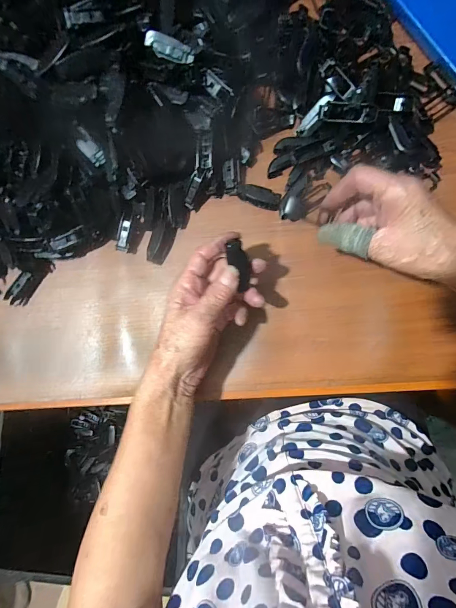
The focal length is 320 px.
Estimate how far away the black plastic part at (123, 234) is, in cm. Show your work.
Edges: (126, 217), (121, 251)
Actual size ~ 3.9 cm
Apparent size = sqrt((126 - 121)**2 + (251 - 217)**2) = 34 px
Distance from the camera = focal length * actual size / apparent size = 320 * 3.9 / 34 = 36.7 cm
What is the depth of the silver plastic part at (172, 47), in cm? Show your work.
Edges: (144, 39), (194, 58)
Actual size ~ 5.4 cm
Apparent size = sqrt((194 - 144)**2 + (58 - 39)**2) = 53 px
Distance from the camera = focal length * actual size / apparent size = 320 * 5.4 / 53 = 32.6 cm
